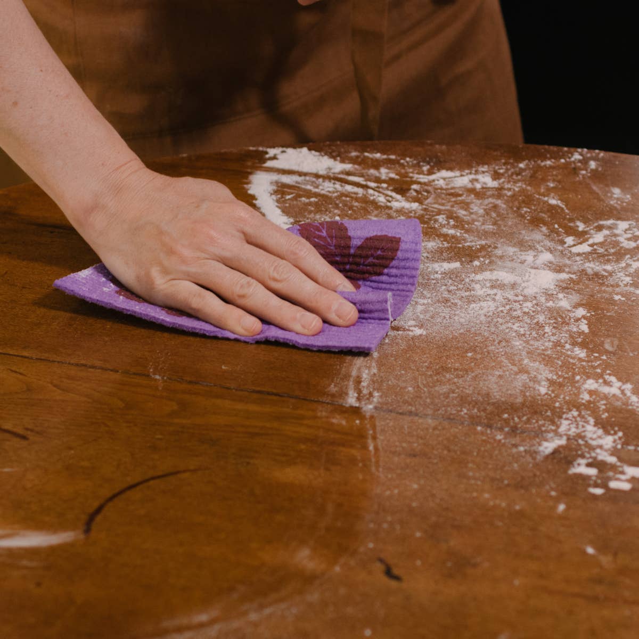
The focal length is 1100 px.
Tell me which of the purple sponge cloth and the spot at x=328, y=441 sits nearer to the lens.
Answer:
spot at x=328, y=441
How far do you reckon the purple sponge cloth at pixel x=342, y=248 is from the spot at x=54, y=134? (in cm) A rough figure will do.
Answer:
17
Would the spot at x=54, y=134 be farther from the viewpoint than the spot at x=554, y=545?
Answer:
yes
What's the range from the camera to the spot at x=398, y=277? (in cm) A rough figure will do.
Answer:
59
